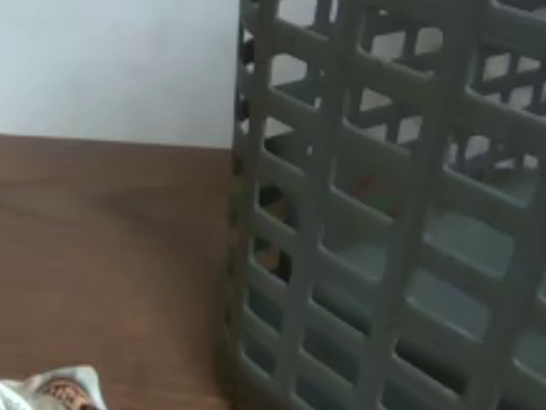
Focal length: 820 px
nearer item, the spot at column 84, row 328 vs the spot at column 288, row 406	the spot at column 288, row 406
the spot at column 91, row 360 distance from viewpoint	381 millimeters
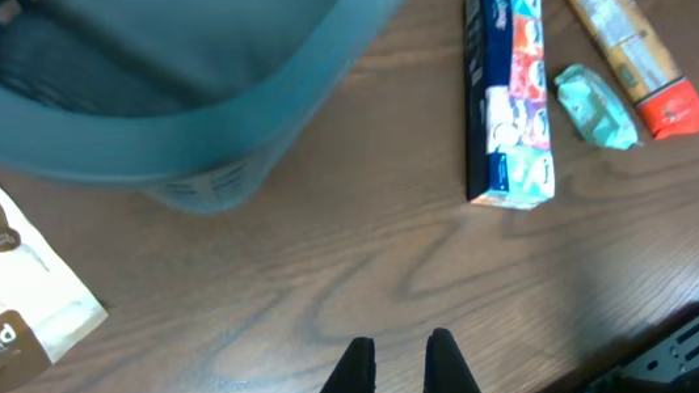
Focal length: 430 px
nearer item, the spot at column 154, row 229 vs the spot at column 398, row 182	the spot at column 154, row 229
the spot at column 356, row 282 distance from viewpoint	403 millimeters
